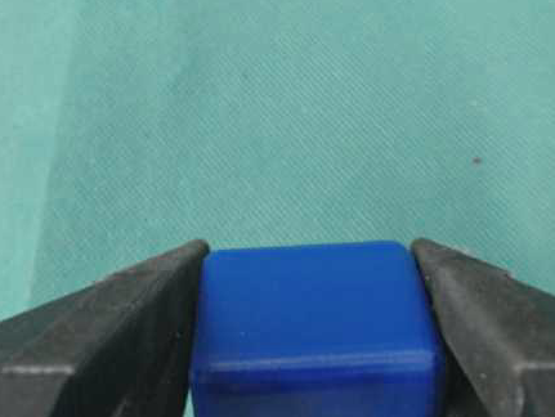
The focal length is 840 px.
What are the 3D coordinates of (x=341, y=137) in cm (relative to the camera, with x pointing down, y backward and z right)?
(-2.0, -23.2, 1.8)

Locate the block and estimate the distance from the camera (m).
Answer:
(314, 355), 0.117 m

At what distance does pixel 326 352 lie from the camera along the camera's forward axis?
11.7cm

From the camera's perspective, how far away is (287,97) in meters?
0.238

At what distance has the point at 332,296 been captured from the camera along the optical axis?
129 mm

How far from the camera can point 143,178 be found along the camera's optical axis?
23.3cm

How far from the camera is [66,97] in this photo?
0.805 ft

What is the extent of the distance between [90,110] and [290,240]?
0.070 metres

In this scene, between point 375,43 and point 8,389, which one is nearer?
point 8,389

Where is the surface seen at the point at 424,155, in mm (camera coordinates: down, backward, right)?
(-15, -228, 40)

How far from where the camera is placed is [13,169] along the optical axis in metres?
0.239

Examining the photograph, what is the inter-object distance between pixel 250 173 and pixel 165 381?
4.24 inches

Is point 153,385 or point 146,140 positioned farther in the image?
point 146,140

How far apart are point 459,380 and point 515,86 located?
5.08 inches

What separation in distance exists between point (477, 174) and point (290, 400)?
124 mm

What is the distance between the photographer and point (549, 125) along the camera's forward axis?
22.7 cm

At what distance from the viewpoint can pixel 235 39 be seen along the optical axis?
0.246 metres

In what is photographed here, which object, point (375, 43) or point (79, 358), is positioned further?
point (375, 43)
